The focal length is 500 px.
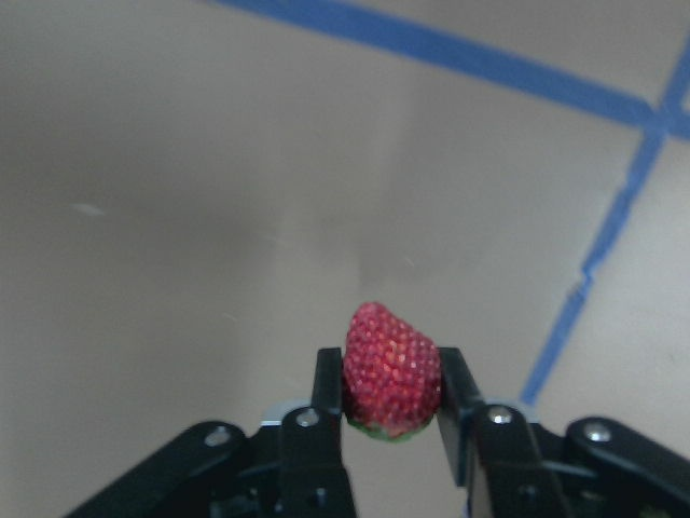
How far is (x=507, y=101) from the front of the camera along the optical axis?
0.520ft

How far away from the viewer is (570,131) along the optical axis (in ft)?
0.546

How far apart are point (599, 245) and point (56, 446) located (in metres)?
0.216

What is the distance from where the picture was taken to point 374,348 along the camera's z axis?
138 millimetres

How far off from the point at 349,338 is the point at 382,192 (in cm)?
4.9

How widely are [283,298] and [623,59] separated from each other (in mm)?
135

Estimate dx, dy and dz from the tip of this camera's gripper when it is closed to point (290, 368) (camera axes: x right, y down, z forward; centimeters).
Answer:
(-3.5, 0.3, 3.0)

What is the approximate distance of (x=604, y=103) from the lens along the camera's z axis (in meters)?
0.165

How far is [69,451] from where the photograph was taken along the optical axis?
0.616ft

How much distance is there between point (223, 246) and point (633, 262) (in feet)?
0.510

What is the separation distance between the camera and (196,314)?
173 millimetres

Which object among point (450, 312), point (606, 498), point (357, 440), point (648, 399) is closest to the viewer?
point (606, 498)

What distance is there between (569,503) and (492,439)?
0.018 metres

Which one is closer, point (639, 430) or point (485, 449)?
point (485, 449)

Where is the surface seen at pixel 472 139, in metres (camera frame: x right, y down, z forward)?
(0.038, -0.038, 0.162)

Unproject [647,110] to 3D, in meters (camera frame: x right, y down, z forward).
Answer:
(0.098, -0.049, 0.169)

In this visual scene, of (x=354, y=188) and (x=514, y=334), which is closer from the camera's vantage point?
(x=354, y=188)

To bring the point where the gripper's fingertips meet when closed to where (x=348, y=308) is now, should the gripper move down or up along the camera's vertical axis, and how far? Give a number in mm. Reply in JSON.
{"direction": "up", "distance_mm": 20}

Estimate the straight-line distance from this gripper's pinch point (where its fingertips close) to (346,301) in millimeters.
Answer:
34

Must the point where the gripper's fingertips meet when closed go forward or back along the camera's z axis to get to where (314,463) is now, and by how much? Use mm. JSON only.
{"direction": "back", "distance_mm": 68}

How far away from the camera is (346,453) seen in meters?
0.213

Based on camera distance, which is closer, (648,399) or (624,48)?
(624,48)

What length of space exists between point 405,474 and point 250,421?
0.078 m

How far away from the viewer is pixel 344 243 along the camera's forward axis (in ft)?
0.554

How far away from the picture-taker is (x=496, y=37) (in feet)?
0.490

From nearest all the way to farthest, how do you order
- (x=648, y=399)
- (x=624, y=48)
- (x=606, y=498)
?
(x=606, y=498)
(x=624, y=48)
(x=648, y=399)

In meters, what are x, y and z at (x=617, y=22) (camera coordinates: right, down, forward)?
(0.080, -0.072, 0.153)
